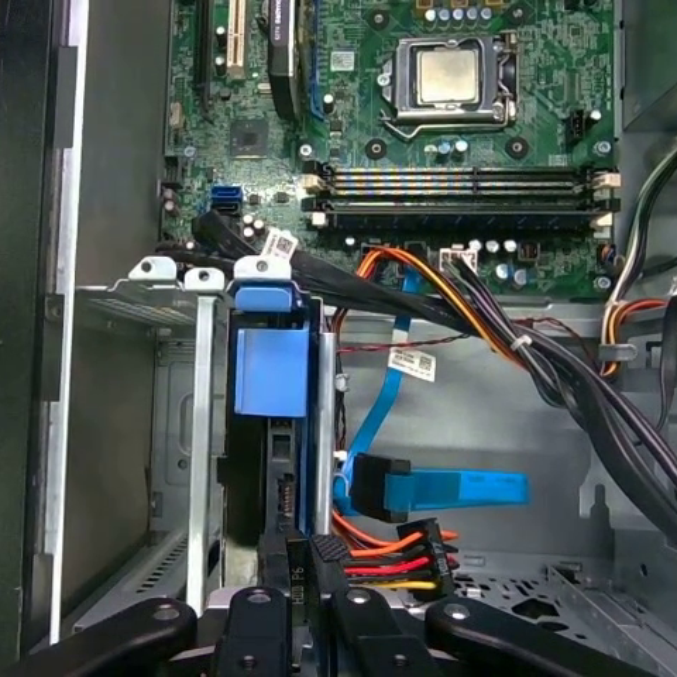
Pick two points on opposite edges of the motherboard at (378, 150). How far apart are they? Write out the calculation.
True span ≈ 24.6 cm
Edges: (165, 150), (617, 150)
Apparent span = 617 − 165 = 452 px
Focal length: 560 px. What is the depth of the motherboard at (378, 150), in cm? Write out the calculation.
Depth = focal length × true span ÷ apparent span = 560 × 24.6 ÷ 452 = 30.5 cm
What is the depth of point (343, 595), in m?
0.110
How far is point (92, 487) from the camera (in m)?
0.230
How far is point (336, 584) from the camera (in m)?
0.121
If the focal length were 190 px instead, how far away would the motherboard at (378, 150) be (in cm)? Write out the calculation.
Depth = focal length × true span ÷ apparent span = 190 × 24.6 ÷ 452 = 10.3 cm
